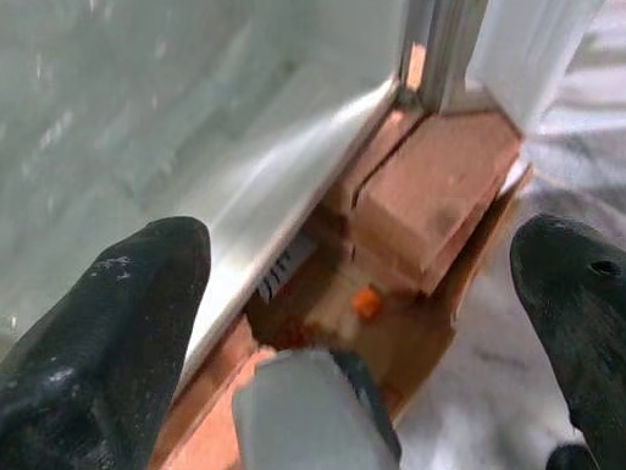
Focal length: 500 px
Is the brown box at 433,186 nearer than 20 cm to the camera or not?
Answer: no
Can you tell how far pixel 54,161 is from the camera? [cm]
Answer: 29.2 cm, roughly.
Guess how far pixel 186,116 is from the lens. [cm]
Answer: Roughly 37.0 cm.
